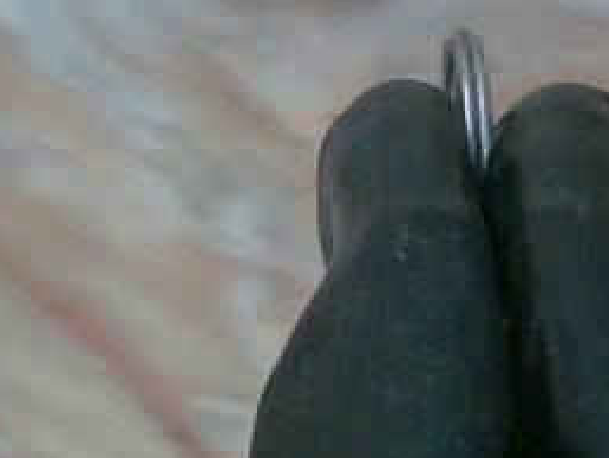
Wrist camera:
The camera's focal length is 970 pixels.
From the lens, the point at x=466, y=131 is about 94 millimetres away.
The scene depth at the point at x=341, y=208 is 82 millimetres.
In this photo, of the point at x=397, y=211 and the point at x=121, y=263, the one closer to the camera is the point at x=397, y=211.
Judging by eye, the point at x=138, y=277 is 331 millimetres from the camera.
The segment joining the point at x=341, y=208 and the point at x=518, y=138 has a length of 18 millimetres.
The distance between the camera and the point at x=518, y=138 comes out to 87 millimetres.
Judging by eye, the point at x=93, y=161 is 292 millimetres from the camera.
